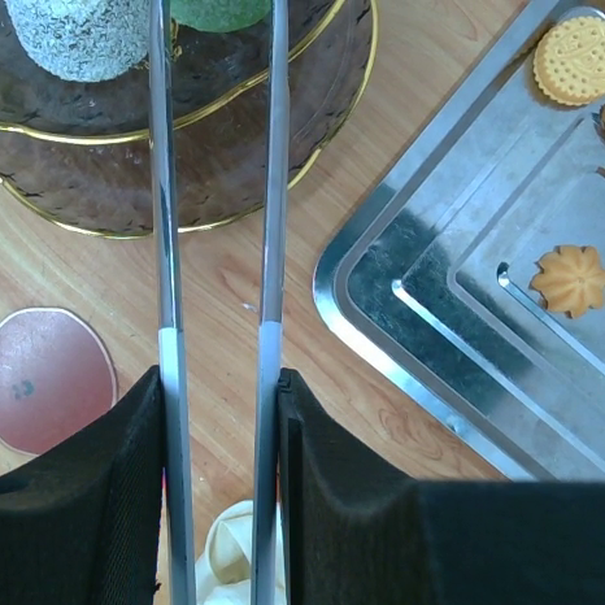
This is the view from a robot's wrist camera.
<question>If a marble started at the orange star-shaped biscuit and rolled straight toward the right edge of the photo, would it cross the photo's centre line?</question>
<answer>no</answer>
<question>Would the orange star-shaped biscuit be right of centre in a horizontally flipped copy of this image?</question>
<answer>no</answer>
